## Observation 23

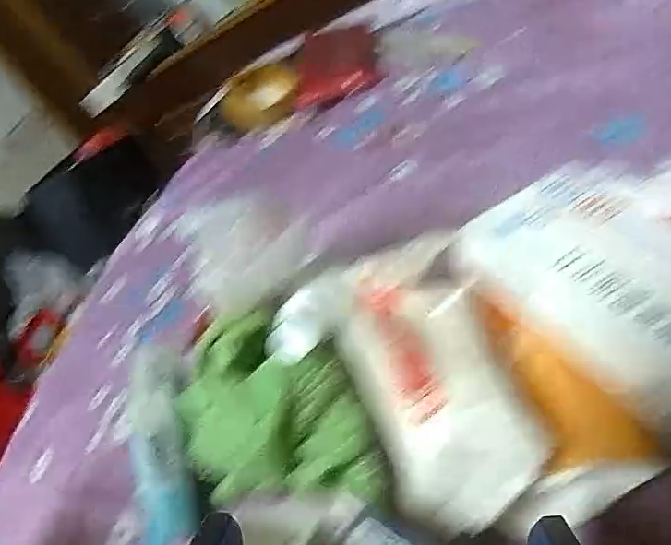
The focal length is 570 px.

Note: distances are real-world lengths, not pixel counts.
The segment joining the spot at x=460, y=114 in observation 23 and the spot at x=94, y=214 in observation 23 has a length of 113 centimetres.
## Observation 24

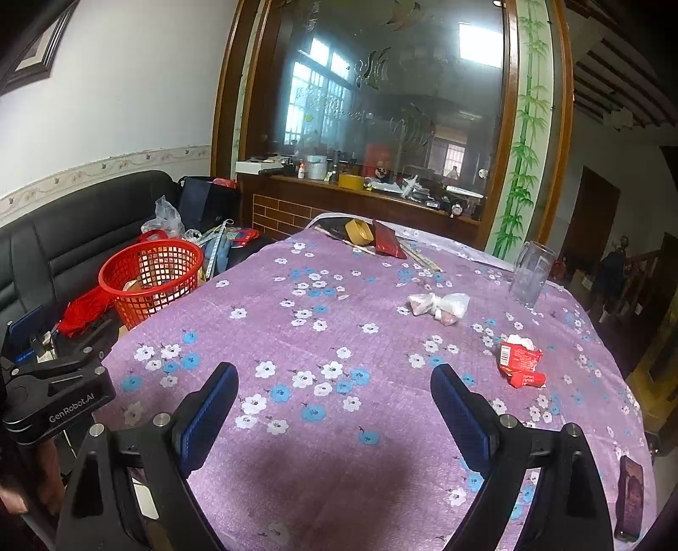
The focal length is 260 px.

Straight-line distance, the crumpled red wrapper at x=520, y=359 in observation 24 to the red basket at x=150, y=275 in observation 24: 71 centimetres.
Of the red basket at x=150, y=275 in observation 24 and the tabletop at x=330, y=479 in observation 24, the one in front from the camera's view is the tabletop.
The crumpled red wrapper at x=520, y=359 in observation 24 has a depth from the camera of 32 centimetres.
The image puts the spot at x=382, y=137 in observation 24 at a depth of 101 centimetres.
